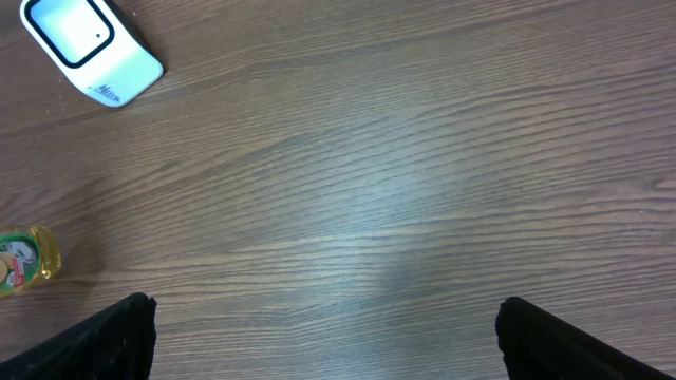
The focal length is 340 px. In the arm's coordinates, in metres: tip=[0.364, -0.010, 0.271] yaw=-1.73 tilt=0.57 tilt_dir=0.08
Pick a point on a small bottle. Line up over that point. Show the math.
Small bottle: pixel (29, 249)
Where the gripper would land: (373, 252)
Offset right in the image ~ -0.327 m
Offset up in the image ~ 0.001 m
Image right, in the arm's axes = (cos(yaw), sin(yaw)) = (cos(-1.73), sin(-1.73)) = (-0.159, -0.987)
Image up, in the arm's axes = (-sin(yaw), cos(yaw)) = (0.987, -0.159)
Move = offset right * image right + offset up * image up = -0.327 * (-0.159, -0.987) + 0.001 * (0.987, -0.159) = (0.053, 0.323) m
New position = tip + move = (0.364, -0.010) + (0.053, 0.323) = (0.417, 0.313) m
Distance to move = sqrt(0.053**2 + 0.323**2) = 0.327 m
Lined up to begin with (within 0.02 m)? 0.327 >= 0.02, so no
